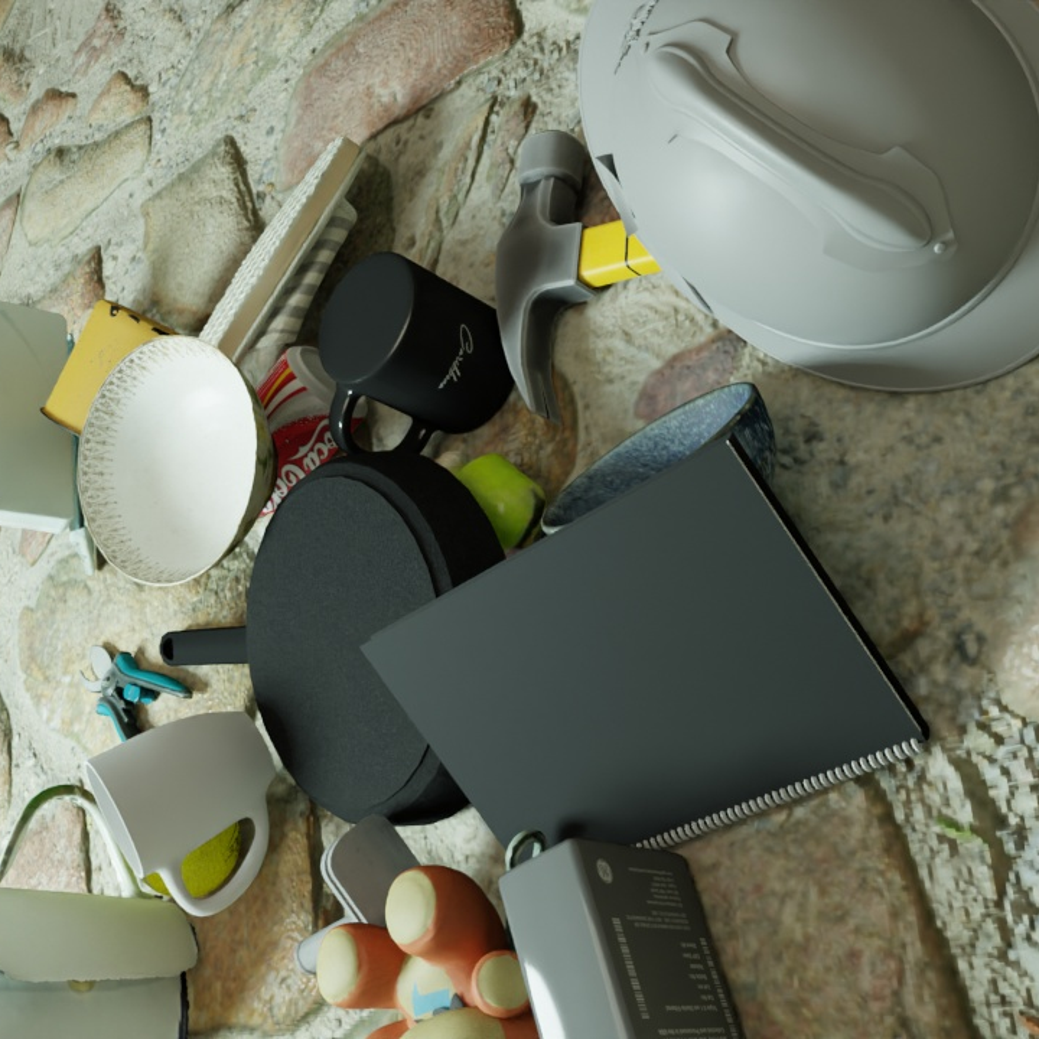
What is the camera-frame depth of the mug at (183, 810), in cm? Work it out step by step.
Edges: (196, 714), (196, 917)
Physical span parallel to the image plane ≈ 11.3 cm
Span in the image = 917 − 714 = 203 px
Focal length ≈ 1320 px
Distance = focal length × physical span ÷ span in the image = 1320 × 11.3 ÷ 203 = 73.5 cm
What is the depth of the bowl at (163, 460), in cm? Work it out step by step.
Edges: (174, 336), (174, 585)
Physical span parallel to the image plane ≈ 14.9 cm
Span in the image = 585 − 336 = 249 px
Distance = focal length × physical span ÷ span in the image = 1320 × 14.9 ÷ 249 = 79.0 cm
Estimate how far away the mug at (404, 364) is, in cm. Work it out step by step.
Edges: (410, 259), (410, 450)
Physical span parallel to the image plane ≈ 10.9 cm
Span in the image = 450 − 259 = 191 px
Distance = focal length × physical span ÷ span in the image = 1320 × 10.9 ÷ 191 = 75.3 cm
